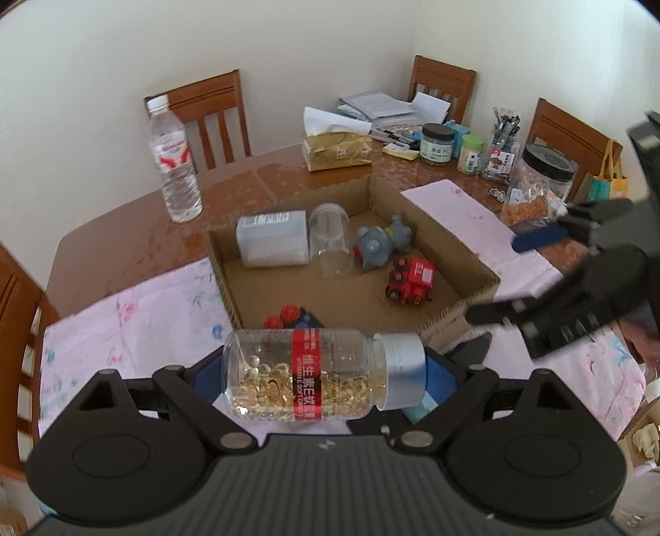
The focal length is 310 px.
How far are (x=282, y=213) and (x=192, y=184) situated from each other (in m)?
0.216

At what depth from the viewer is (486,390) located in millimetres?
77

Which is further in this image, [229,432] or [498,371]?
[498,371]

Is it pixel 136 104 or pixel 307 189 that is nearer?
pixel 307 189

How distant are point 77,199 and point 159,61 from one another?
650 millimetres

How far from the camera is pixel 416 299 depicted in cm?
32.2

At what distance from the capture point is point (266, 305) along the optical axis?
34.6 centimetres

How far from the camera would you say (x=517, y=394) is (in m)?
0.080

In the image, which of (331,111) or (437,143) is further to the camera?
(331,111)

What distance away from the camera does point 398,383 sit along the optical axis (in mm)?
121

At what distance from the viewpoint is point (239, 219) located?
0.362 metres

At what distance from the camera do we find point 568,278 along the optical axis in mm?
131

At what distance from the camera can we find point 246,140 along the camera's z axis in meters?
1.149

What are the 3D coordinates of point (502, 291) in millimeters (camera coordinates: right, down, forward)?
(233, 20, 360)

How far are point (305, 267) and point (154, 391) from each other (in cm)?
30.9

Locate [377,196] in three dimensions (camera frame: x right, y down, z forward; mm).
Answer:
(74, -118, 435)

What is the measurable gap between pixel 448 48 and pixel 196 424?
5.253 feet
